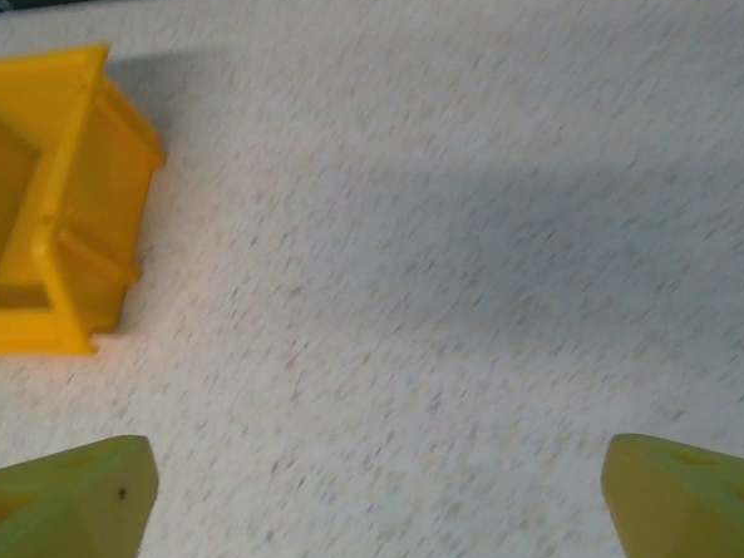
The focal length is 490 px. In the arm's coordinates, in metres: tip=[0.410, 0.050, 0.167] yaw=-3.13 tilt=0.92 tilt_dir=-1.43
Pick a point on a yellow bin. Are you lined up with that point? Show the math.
Yellow bin: at (63, 156)
Spot straight below the gripper: (433, 490)
Offset right in the image: about -0.180 m
Offset up in the image: about 0.162 m
Image right, in the arm's axes = (cos(yaw), sin(yaw)) = (cos(-3.13), sin(-3.13)) = (-1.000, -0.012)
Image up, in the arm's axes = (-sin(yaw), cos(yaw)) = (0.012, -1.000)
Move = offset right * image right + offset up * image up = -0.180 * (-1.000, -0.012) + 0.162 * (0.012, -1.000) = (0.182, -0.160) m
Goal = tip + move = (0.410, 0.050) + (0.182, -0.160) = (0.592, -0.110) m
Distance to move = sqrt(0.182^2 + (-0.160)^2) = 0.242 m
Lined up (within 0.02 m)? 0.242 >= 0.02, so no
